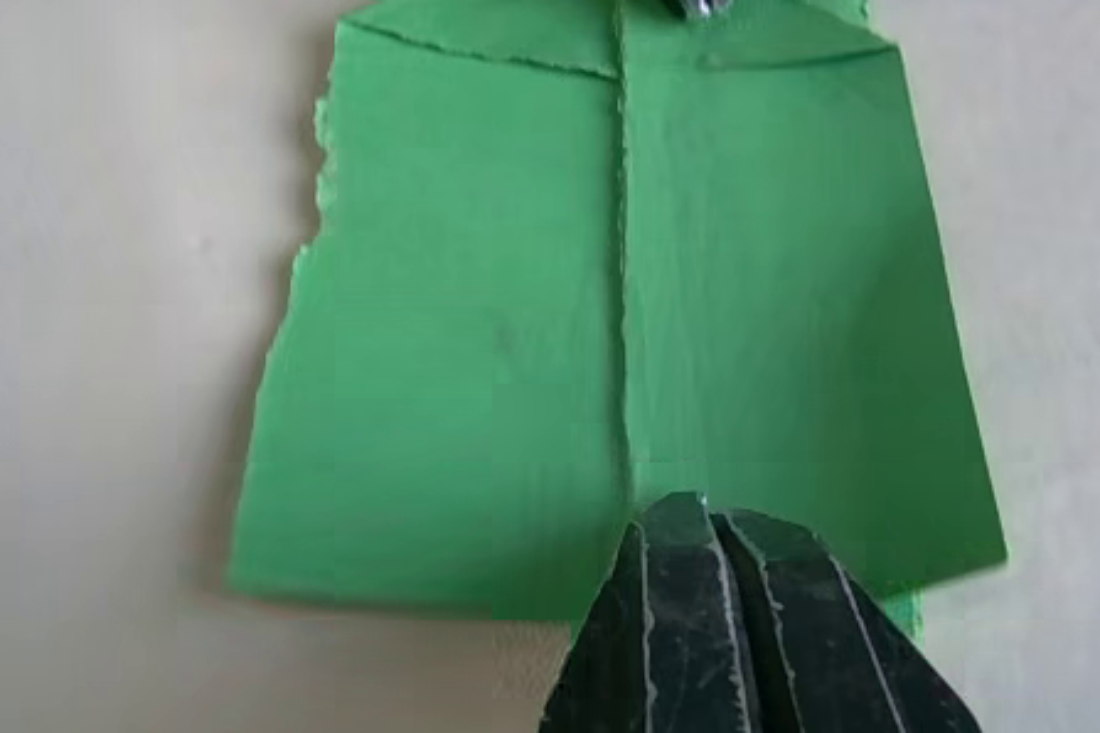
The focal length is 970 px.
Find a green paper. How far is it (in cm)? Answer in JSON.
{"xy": [618, 264], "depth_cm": 12.0}
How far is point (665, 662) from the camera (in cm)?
6.7
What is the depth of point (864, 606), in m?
0.075
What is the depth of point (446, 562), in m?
0.103
